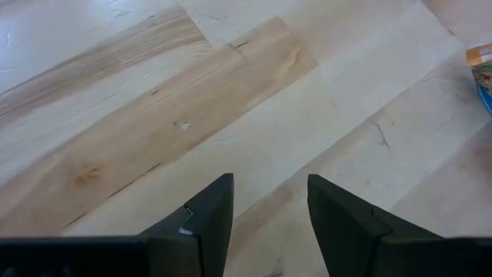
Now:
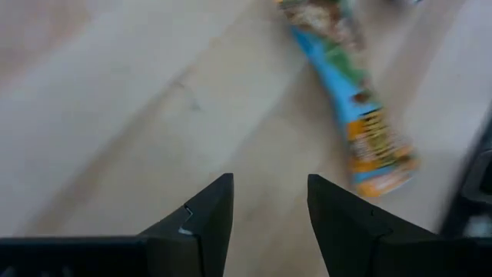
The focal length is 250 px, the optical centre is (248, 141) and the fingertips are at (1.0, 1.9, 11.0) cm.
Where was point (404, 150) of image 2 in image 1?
out of view
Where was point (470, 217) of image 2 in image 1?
out of view
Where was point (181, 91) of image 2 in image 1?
[375, 129]
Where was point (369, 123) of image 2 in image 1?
out of view
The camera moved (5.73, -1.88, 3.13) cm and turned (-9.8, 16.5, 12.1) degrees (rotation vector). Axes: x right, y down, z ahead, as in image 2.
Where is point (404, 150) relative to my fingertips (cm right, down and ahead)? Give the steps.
Same point in image 1: out of view, so can't triangulate
Depth by eye ≈ 13.9 cm
Right of the camera = (x - centre x) · depth / focal length = (404 - 248) · 13.9 / 250 = 8.7 cm
Down from the camera = (y - centre y) · depth / focal length = (150 - 141) · 13.9 / 250 = 0.5 cm
Offset = (right, down, depth) - fingertips = (8.7, 0.5, 13.9) - (1.0, 1.9, 11.0) = (7.7, -1.4, 2.9) cm
Between the fingers? no
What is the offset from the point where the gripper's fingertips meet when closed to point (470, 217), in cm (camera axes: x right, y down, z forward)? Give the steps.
Same point in image 1: out of view, so can't triangulate
Depth by eye ≈ 16.2 cm
Right of the camera ≈ 14.6 cm
Down from the camera ≈ 5.0 cm
Offset = (right, down, depth) - fingertips = (14.6, 5.0, 16.2) - (1.0, 1.9, 11.0) = (13.6, 3.1, 5.2) cm
Between the fingers? no
